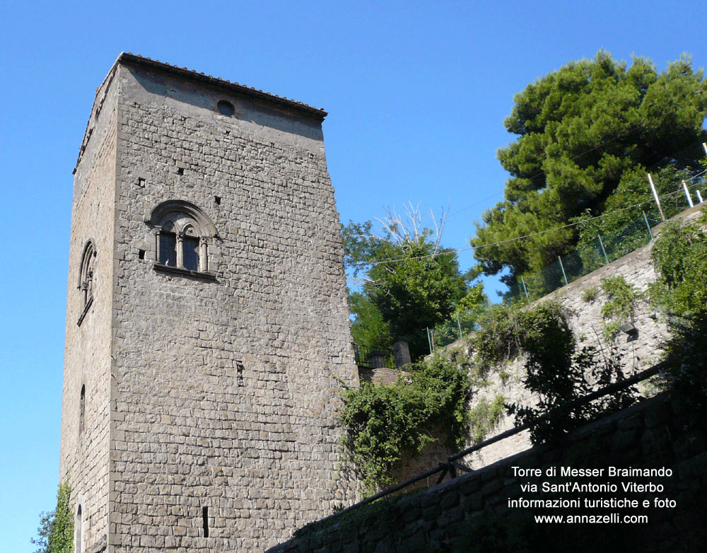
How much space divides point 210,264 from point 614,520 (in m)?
10.2

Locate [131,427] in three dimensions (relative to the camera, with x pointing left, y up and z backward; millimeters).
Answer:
(3655, -2489, -11992)

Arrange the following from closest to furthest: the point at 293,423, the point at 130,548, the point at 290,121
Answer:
the point at 130,548 → the point at 293,423 → the point at 290,121

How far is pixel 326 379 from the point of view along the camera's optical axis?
14.5 metres

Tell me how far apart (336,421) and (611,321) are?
550 centimetres

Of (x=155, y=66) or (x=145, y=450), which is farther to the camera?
(x=155, y=66)

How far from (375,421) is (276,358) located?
7.42 feet

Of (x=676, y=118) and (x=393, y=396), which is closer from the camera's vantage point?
(x=393, y=396)

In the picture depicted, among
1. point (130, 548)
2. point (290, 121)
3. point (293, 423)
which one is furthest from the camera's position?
point (290, 121)

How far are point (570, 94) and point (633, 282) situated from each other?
33.2ft

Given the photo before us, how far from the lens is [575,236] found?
19.6 m

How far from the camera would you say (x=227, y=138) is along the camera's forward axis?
53.4 feet

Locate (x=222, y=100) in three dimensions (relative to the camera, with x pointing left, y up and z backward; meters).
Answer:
(3.01, 4.03, -16.67)

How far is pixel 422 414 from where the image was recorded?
14.5 metres

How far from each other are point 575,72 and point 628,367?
12397mm

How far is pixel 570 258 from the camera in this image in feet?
52.0

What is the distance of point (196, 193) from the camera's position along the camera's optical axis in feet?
49.5

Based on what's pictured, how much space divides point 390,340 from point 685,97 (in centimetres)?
1059

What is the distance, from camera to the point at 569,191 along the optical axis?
20.0 m

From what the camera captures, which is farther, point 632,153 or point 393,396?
point 632,153

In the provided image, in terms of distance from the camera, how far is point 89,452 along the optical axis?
12.8 m

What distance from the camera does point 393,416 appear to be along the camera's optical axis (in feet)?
46.9

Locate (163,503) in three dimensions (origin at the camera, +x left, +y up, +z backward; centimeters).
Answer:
(303, -362, -1161)
